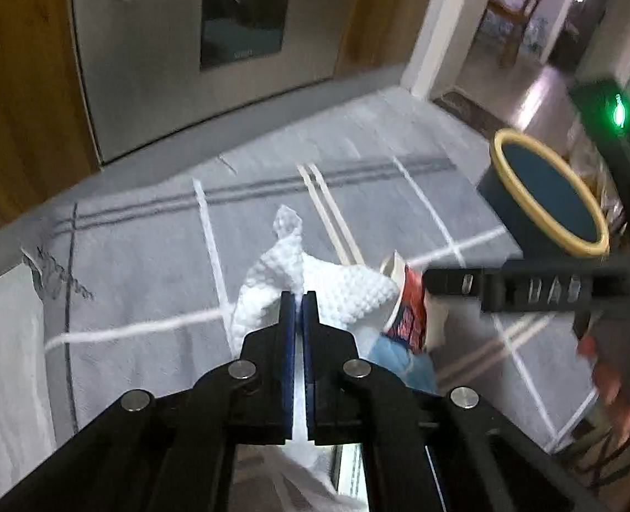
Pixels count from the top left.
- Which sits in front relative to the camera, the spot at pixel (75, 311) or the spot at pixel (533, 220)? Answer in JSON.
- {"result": "spot at pixel (75, 311)"}
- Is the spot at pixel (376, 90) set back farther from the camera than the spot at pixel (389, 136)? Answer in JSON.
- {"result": true}
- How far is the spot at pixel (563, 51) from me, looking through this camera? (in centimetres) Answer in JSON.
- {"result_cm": 280.5}
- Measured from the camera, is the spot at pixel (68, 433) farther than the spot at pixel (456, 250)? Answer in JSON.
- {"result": false}
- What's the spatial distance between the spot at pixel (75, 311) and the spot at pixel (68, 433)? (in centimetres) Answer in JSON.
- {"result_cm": 10.2}
